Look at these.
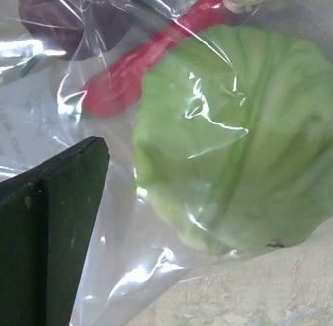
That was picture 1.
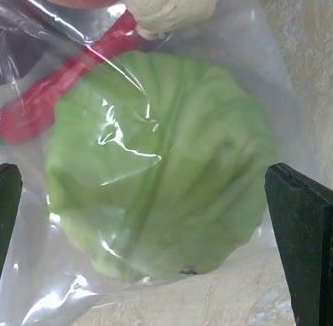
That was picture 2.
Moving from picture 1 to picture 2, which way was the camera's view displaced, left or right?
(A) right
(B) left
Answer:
A
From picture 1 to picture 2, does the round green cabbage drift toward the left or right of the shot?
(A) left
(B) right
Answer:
A
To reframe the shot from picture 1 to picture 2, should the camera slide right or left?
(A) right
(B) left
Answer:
A
